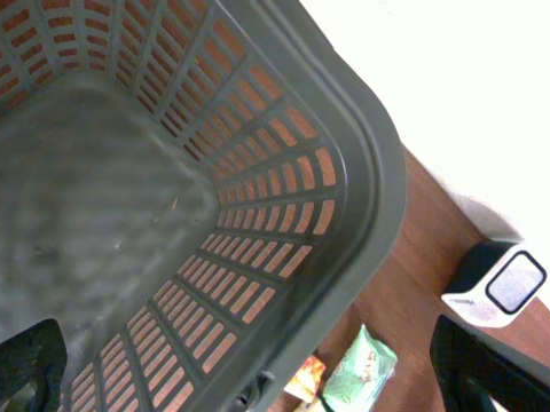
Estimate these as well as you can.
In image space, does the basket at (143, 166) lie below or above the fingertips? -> above
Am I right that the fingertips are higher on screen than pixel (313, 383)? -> yes
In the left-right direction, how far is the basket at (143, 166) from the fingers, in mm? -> left 121 mm
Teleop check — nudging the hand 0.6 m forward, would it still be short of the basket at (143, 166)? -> no
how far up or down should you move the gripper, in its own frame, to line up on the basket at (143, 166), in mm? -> down 70 mm
